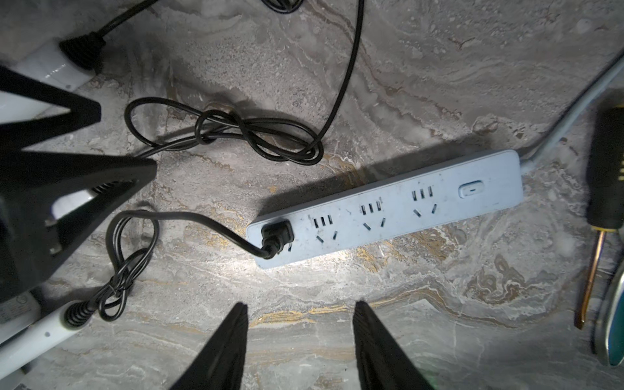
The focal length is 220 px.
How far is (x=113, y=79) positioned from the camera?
0.705 feet

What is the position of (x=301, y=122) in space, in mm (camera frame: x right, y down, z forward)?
(-1, -61, 207)

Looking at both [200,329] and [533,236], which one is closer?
[533,236]

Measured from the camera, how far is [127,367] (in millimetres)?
273

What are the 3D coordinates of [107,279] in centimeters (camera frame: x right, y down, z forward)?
(-22.6, 9.6, 25.4)

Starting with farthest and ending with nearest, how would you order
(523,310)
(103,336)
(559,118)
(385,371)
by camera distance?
(103,336) → (523,310) → (559,118) → (385,371)

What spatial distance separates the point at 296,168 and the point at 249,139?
0.051 m

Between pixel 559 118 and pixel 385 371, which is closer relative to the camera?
pixel 385 371

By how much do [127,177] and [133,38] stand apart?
0.529 ft

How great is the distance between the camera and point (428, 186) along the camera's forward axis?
0.586ft

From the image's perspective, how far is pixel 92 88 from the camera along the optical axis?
218 mm

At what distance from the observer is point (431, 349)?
0.768ft

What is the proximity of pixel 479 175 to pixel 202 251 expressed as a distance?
0.878ft

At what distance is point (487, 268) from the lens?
214mm

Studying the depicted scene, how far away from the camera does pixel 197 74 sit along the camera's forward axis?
20.8 cm

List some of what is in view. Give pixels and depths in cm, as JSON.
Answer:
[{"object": "power strip", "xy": [405, 209], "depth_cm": 18.4}]

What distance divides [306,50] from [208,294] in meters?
0.256

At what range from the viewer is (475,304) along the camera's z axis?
0.221m
